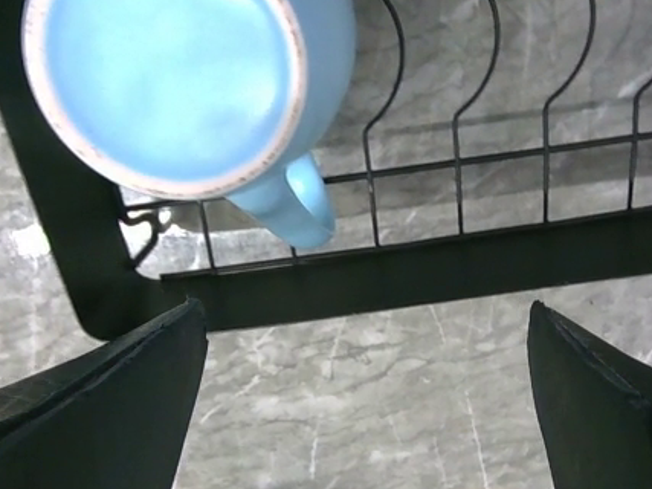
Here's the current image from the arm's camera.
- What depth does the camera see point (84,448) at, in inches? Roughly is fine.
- Roughly 4 inches.
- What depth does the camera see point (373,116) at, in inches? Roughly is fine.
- Roughly 10 inches.
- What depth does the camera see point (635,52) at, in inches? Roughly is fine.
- Roughly 9 inches.
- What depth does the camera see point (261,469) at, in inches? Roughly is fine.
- Roughly 13 inches.
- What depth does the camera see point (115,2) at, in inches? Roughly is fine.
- Roughly 5 inches.
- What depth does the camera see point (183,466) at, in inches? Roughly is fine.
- Roughly 14 inches.
